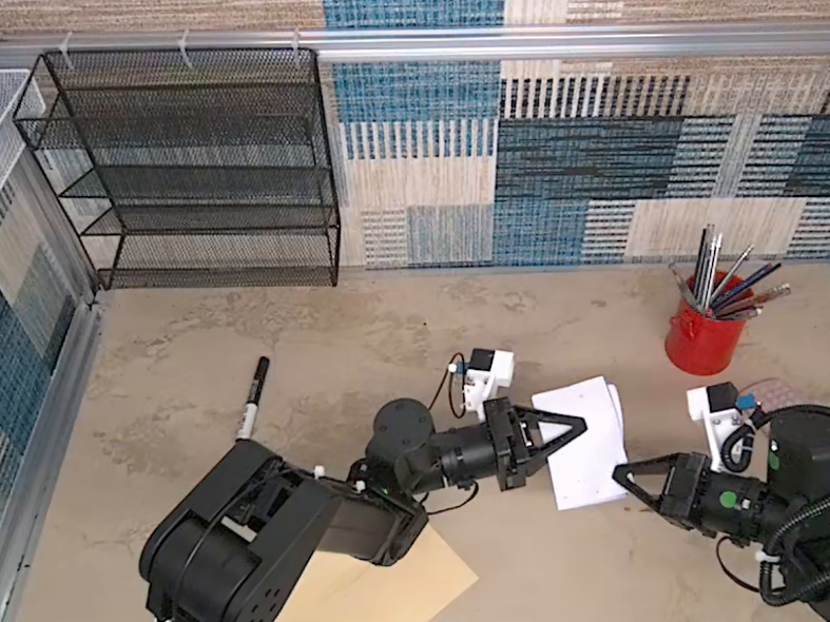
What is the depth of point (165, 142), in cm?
108.6
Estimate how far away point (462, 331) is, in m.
1.158
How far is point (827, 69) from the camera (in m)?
1.015
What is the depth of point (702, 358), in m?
1.105
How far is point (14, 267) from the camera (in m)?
1.068
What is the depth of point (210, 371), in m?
1.115
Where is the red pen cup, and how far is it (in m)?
(699, 341), 1.066 m
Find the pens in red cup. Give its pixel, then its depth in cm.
(724, 290), 106.8 cm
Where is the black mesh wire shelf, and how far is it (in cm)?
(168, 159), 110.9 cm
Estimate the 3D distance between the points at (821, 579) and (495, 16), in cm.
70.0
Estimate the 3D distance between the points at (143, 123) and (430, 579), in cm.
69.5
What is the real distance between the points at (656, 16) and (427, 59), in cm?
27.9
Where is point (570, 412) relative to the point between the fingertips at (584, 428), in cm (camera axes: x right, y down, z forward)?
-1.5, -1.6, 0.5
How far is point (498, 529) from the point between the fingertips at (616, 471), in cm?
18.8
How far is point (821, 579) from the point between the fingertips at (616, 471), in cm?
23.7
